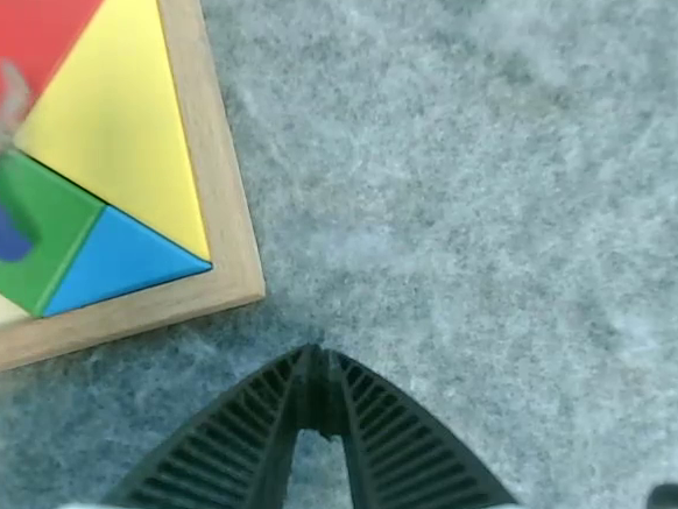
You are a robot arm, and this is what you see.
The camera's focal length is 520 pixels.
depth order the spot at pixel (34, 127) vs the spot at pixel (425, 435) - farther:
The spot at pixel (34, 127).
